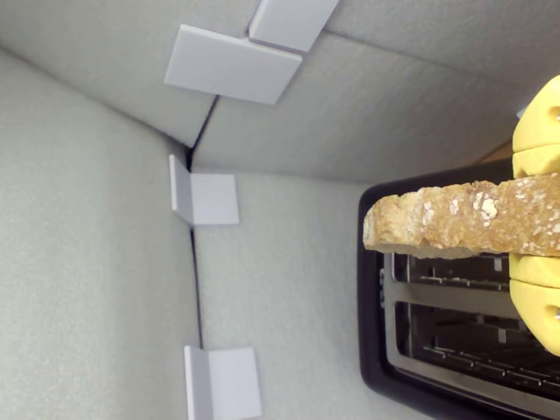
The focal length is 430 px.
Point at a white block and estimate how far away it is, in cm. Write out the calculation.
Location: (220, 65)
Edges: (172, 53), (290, 79)
Size in the image = sqrt((290 - 172)^2 + (79 - 53)^2) = 121 px
Actual size ≈ 12.2 cm
Distance = focal length * actual size / size in the image = 430 * 12.2 / 121 = 43.4 cm
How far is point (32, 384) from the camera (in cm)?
28.5
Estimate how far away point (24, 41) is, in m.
0.387
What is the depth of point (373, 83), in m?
0.493
